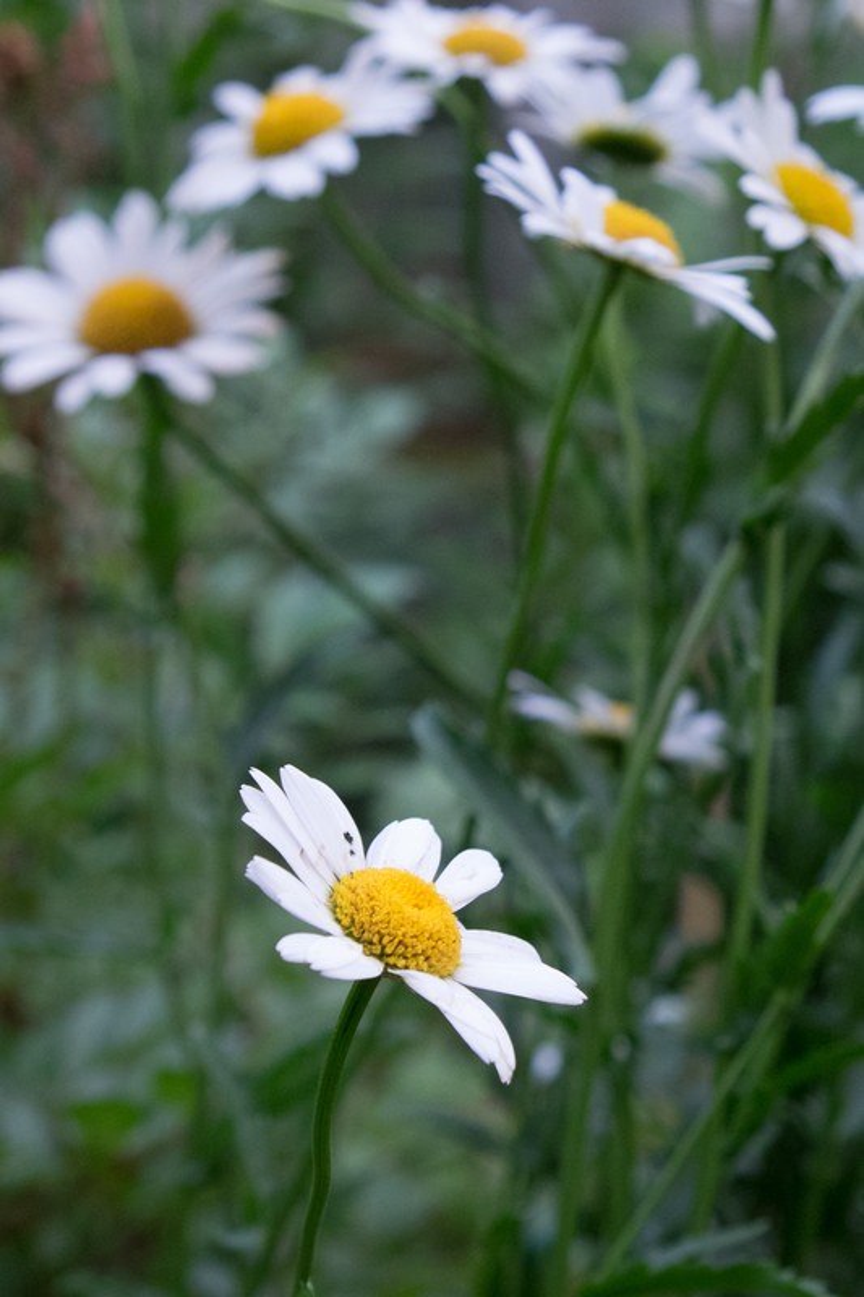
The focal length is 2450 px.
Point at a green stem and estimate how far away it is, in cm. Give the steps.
Position in the image: (548, 488)
Opposite edges: (490, 741), (613, 261)
Apparent span = √((613 − 490)² + (741 − 261)²) = 496 px
Physical span ≈ 7.6 cm
Depth = focal length × physical span ÷ apparent span = 2450 × 7.6 ÷ 496 = 37.5 cm
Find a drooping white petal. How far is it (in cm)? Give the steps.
Position in the image: (519, 980)
Opposite edges: (457, 968), (584, 994)
Apparent span = √((584 − 457)² + (994 − 968)²) = 130 px
Physical span ≈ 1.5 cm
Depth = focal length × physical span ÷ apparent span = 2450 × 1.5 ÷ 130 = 28.3 cm
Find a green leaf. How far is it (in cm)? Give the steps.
Position in the image: (509, 817)
Opposite edges: (428, 707), (590, 980)
Apparent span = √((590 − 428)² + (980 − 707)²) = 317 px
Physical span ≈ 5.1 cm
Depth = focal length × physical span ÷ apparent span = 2450 × 5.1 ÷ 317 = 39.4 cm
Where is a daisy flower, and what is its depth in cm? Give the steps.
Position in the image: (391, 908)
Opposite edges: (242, 795), (579, 1002)
Apparent span = √((579 − 242)² + (1002 − 795)²) = 395 px
Physical span ≈ 4.6 cm
Depth = focal length × physical span ÷ apparent span = 2450 × 4.6 ÷ 395 = 28.5 cm
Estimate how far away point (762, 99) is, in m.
0.417
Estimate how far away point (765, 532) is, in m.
0.400
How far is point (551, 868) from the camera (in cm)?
40.5
